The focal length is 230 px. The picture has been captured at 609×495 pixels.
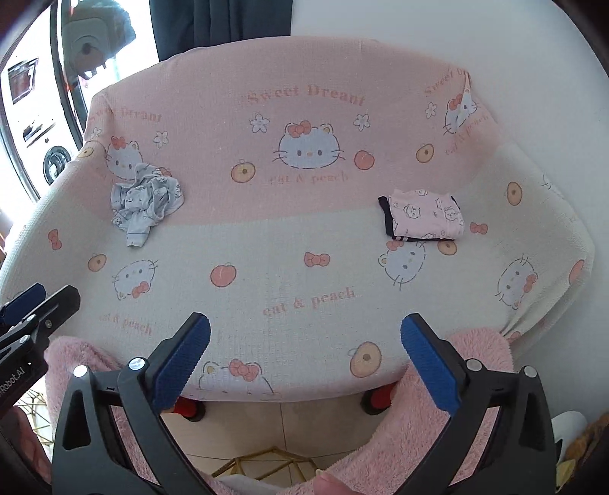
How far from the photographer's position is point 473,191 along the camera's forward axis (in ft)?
1.79

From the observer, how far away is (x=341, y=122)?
0.59 m

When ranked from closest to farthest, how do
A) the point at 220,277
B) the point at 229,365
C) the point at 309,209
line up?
the point at 229,365 → the point at 220,277 → the point at 309,209

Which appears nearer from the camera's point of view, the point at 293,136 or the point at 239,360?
the point at 239,360

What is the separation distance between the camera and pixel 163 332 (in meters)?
0.36

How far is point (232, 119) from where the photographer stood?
1.846ft

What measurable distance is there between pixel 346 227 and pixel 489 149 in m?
0.49

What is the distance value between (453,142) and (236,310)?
76.3 cm

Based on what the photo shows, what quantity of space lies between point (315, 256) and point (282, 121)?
1.280 ft

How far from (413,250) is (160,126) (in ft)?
2.54

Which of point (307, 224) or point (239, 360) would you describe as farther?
point (307, 224)

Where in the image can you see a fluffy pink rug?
(406, 431)

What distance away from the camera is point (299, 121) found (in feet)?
1.90

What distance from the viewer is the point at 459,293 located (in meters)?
0.40

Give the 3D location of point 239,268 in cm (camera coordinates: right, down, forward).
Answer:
(-12.1, 3.7, 44.9)

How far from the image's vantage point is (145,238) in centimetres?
49.9

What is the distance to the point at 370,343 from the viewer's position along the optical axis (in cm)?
35.0

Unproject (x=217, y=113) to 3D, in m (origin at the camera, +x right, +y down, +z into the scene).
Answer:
(-0.238, -0.385, 0.550)
